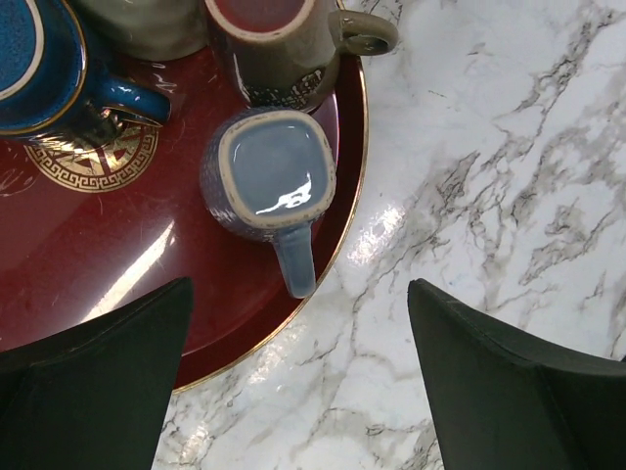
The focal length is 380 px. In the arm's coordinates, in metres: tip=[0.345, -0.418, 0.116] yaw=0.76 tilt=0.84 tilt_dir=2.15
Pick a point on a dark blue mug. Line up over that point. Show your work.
Dark blue mug: pixel (64, 102)
Spot straight below the gripper: (289, 277)
Offset right in the image ~ -0.090 m
Offset up in the image ~ 0.072 m
Image right, in the arm's axes = (cos(yaw), sin(yaw)) = (cos(0.76), sin(0.76)) = (0.725, 0.689)
Image up, in the arm's axes = (-sin(yaw), cos(yaw)) = (-0.689, 0.725)
Move = offset right * image right + offset up * image up = -0.090 * (0.725, 0.689) + 0.072 * (-0.689, 0.725) = (-0.115, -0.010) m
Target = tip + move = (0.345, -0.418) + (-0.115, -0.010) = (0.230, -0.428) m
Distance to move = sqrt((-0.115)**2 + (-0.010)**2) = 0.115 m
Already lined up (within 0.02 m)? 0.115 >= 0.02, so no
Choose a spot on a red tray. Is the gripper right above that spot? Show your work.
Red tray: pixel (101, 225)
Spot straight below the gripper: (289, 277)
Offset right in the image ~ -0.100 m
Offset up in the image ~ 0.023 m
Image right, in the arm's axes = (cos(yaw), sin(yaw)) = (cos(0.76), sin(0.76)) = (0.725, 0.689)
Image up, in the arm's axes = (-sin(yaw), cos(yaw)) = (-0.689, 0.725)
Move = offset right * image right + offset up * image up = -0.100 * (0.725, 0.689) + 0.023 * (-0.689, 0.725) = (-0.088, -0.052) m
Target = tip + move = (0.345, -0.418) + (-0.088, -0.052) = (0.257, -0.470) m
Distance to move = sqrt((-0.088)**2 + (-0.052)**2) = 0.102 m
Lined up (within 0.02 m)? 0.102 >= 0.02, so no
